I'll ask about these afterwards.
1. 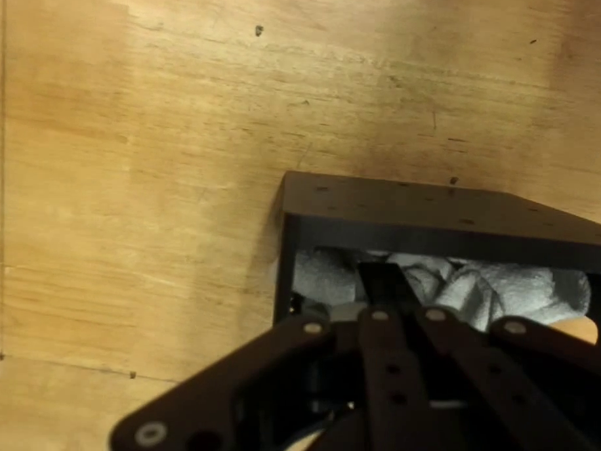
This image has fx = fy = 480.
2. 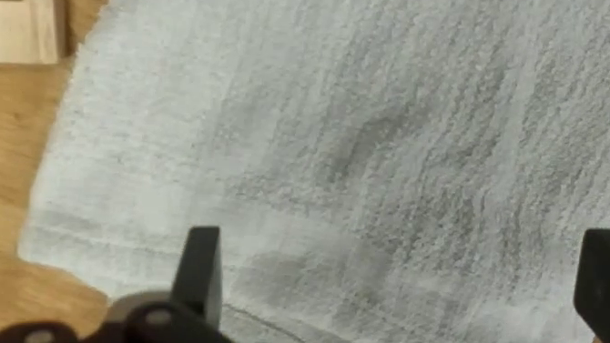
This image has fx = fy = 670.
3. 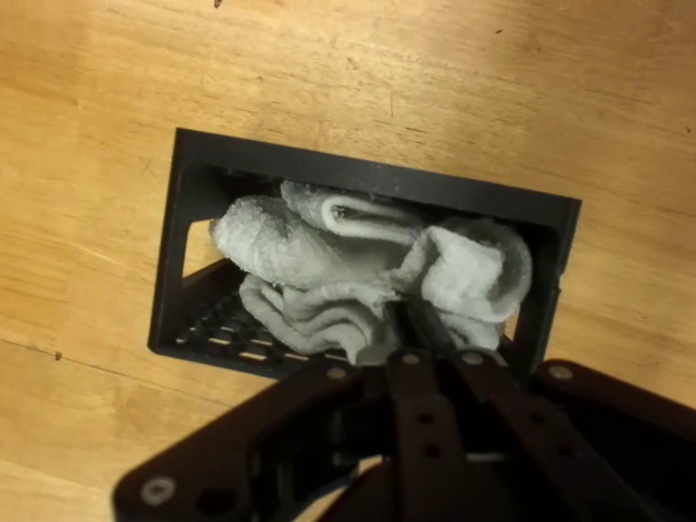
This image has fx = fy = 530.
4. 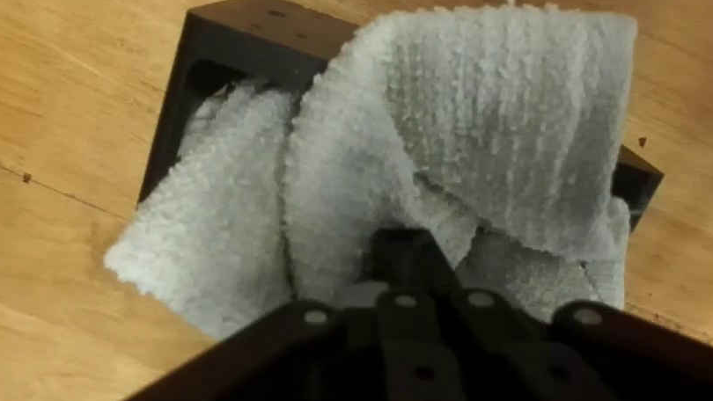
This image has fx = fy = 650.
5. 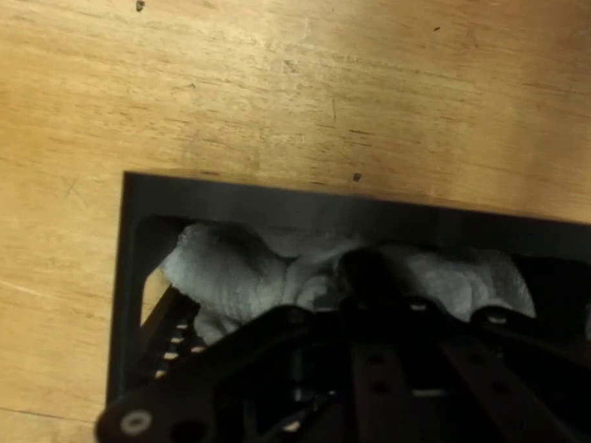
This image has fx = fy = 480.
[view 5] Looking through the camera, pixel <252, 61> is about 24.8cm away.
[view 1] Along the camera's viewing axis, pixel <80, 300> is 30.5cm out.
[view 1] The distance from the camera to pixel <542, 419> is 8.2cm.
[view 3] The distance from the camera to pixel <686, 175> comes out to 30.1cm.
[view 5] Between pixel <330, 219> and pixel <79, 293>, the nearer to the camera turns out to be pixel <330, 219>.
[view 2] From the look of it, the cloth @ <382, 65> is 21.3cm from the camera.
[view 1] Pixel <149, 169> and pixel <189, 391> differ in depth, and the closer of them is pixel <189, 391>.
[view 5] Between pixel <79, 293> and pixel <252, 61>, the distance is 15.5cm.
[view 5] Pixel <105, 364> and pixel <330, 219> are 19.2cm apart.
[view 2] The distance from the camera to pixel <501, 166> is 22.7cm.
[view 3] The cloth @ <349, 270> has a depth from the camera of 20.2cm.
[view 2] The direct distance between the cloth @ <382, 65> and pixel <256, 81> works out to 4.1cm.
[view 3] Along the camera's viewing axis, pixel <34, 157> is 30.6cm out.
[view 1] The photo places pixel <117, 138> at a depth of 28.3cm.
